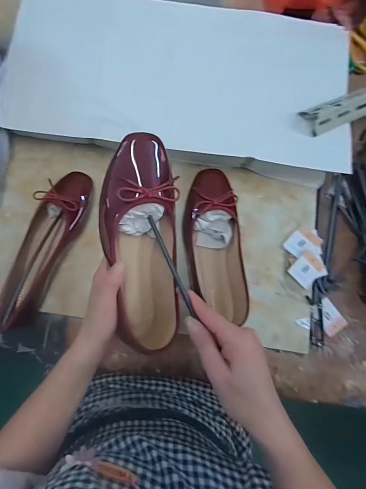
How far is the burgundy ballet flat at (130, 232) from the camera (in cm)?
34.0
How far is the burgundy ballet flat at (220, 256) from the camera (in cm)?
45.0
